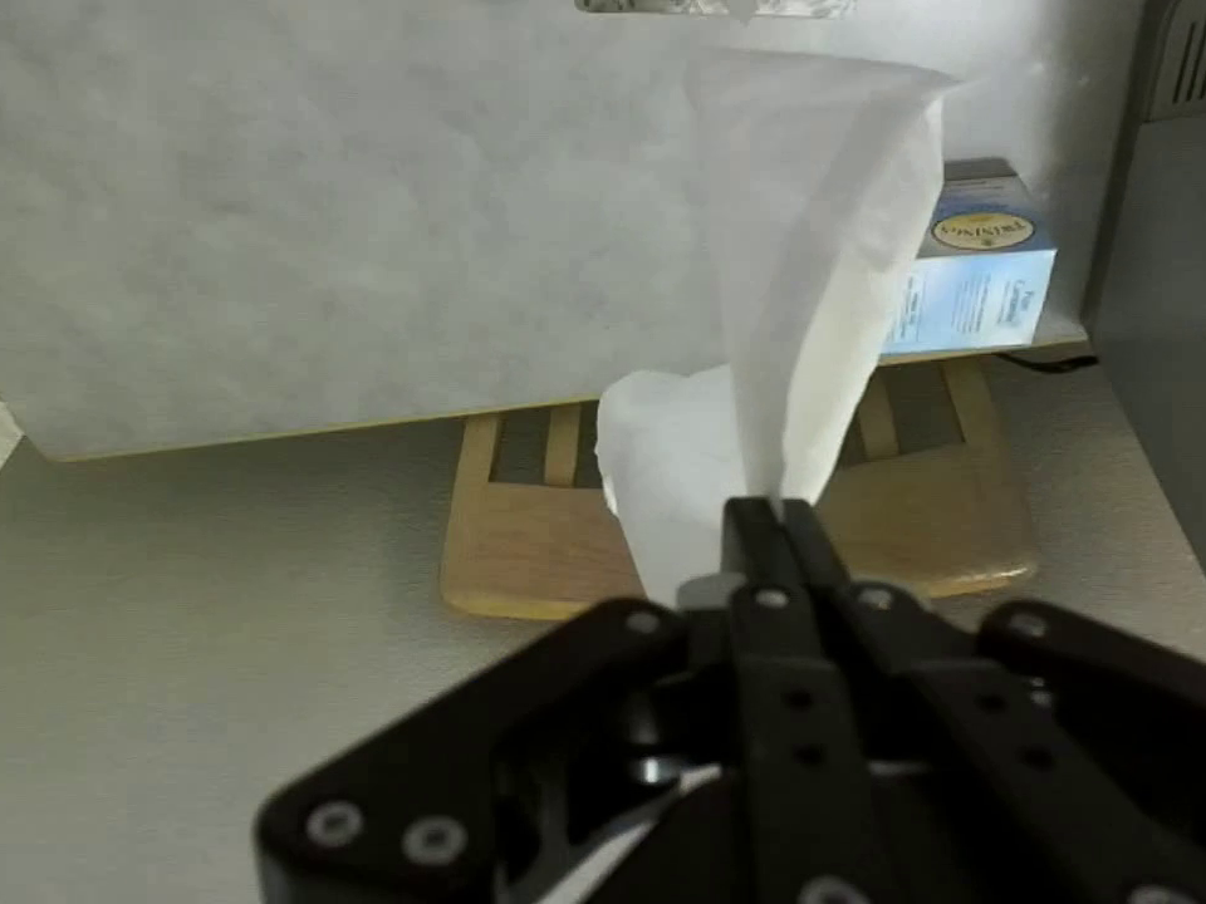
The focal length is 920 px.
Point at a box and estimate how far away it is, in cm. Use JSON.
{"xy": [986, 259], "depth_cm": 50.6}
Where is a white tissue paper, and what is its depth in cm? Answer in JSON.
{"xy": [829, 252], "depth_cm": 17.3}
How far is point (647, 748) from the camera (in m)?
0.12
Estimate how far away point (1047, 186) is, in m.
0.56
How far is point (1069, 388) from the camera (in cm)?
73.3
